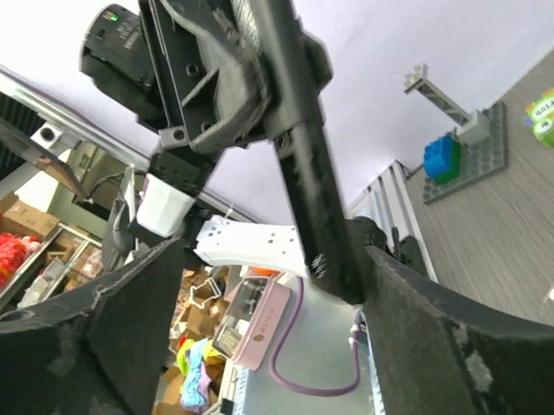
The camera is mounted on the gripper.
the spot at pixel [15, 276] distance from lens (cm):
340.2
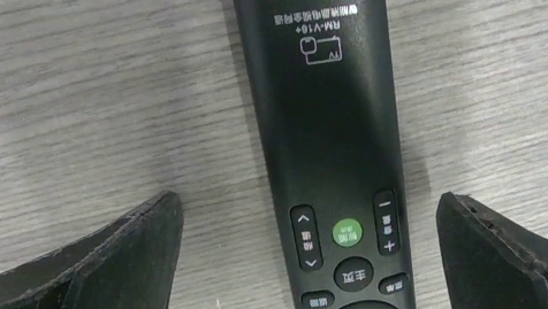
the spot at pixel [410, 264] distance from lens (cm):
15.5
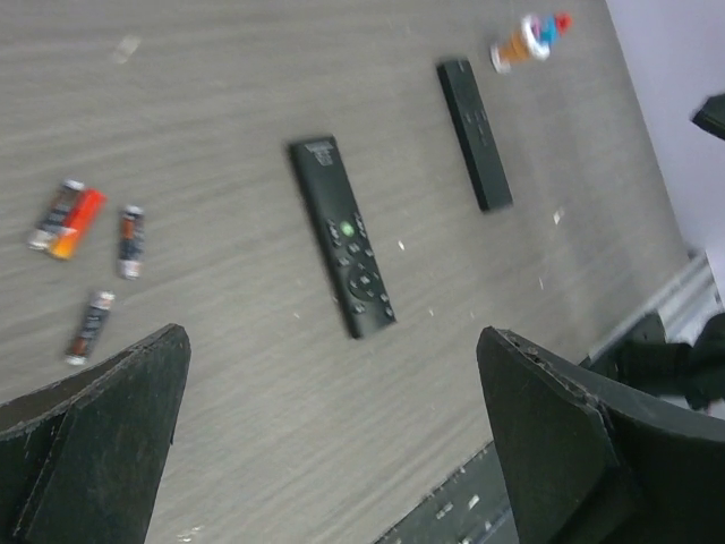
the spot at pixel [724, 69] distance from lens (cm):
65.2
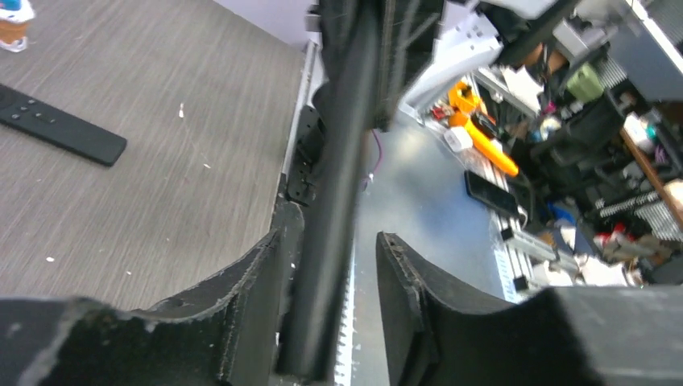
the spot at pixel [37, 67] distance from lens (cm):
38.5
